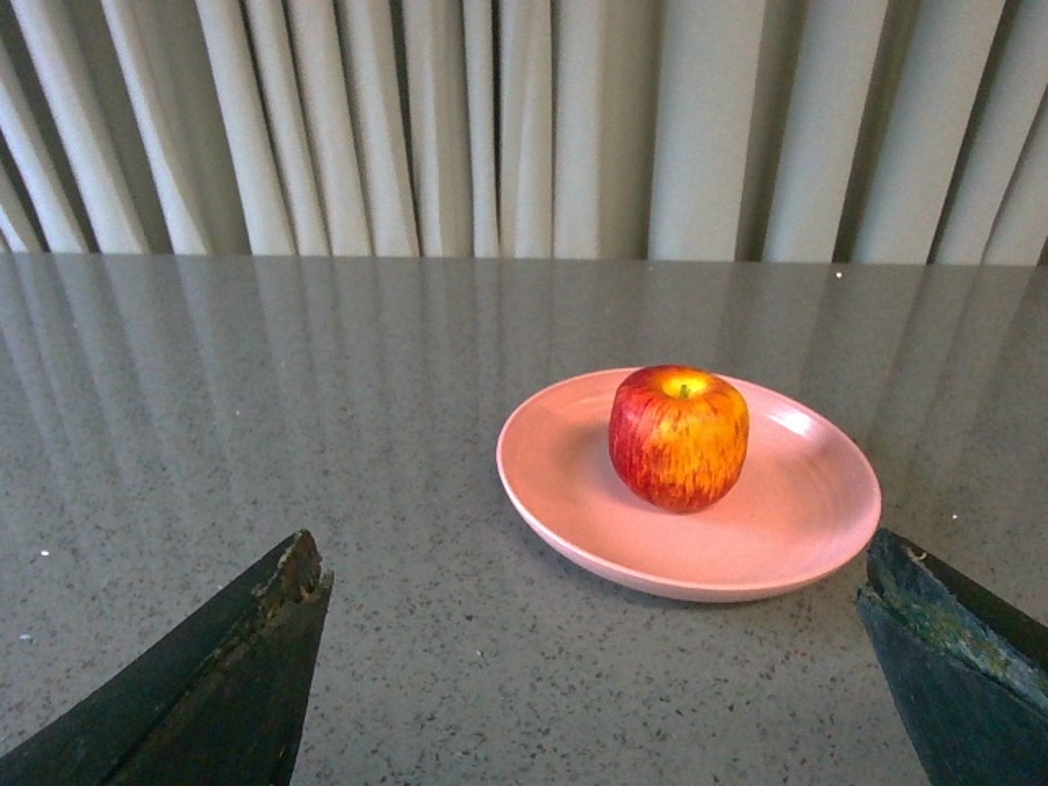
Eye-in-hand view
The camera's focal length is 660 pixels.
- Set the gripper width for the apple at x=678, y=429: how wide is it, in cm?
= 6.7
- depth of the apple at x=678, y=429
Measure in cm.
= 30.6
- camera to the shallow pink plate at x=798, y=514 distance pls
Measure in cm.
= 33.6
